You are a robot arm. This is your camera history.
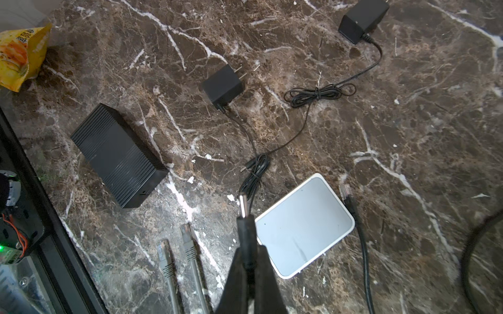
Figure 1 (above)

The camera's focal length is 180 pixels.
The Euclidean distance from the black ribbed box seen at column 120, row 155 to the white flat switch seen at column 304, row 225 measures 25.8 centimetres.
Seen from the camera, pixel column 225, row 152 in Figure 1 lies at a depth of 25.2 centimetres.
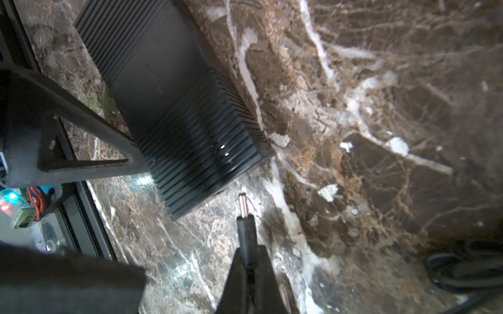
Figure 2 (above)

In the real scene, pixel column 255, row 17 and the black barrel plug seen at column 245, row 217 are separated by 10.6 centimetres, point to point.
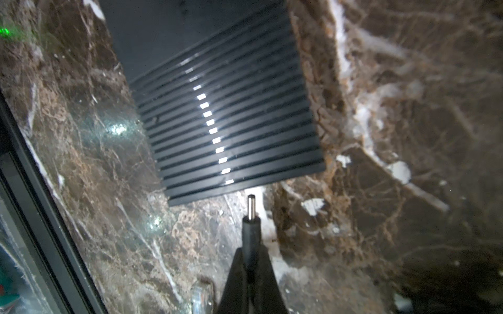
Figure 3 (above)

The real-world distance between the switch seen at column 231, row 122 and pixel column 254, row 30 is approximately 3.7 centimetres.
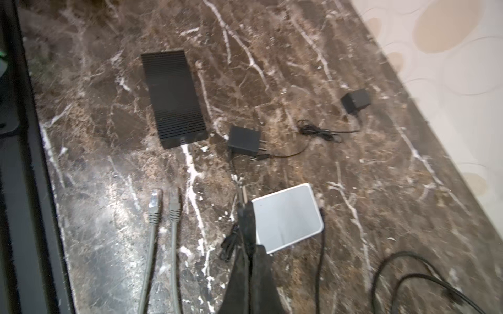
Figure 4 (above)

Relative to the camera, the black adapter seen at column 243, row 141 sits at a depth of 26.9 centimetres.
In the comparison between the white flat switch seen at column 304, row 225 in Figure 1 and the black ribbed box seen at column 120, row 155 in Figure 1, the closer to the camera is the white flat switch.
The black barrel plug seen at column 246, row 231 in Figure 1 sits 7.4 centimetres from the camera.
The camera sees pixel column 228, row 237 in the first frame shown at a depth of 23.2 centimetres.
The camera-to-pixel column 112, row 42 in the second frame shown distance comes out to 10.6 centimetres.
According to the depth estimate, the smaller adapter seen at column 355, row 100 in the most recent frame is 35.0 centimetres from the camera.
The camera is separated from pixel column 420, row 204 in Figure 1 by 21.1 centimetres.
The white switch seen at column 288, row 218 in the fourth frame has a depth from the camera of 25.5 centimetres.
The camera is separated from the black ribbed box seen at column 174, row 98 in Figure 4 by 26.2 centimetres.
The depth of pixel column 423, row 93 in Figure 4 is 45.0 centimetres.
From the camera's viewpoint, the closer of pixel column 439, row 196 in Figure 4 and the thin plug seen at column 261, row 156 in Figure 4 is the thin plug seen at column 261, row 156 in Figure 4.
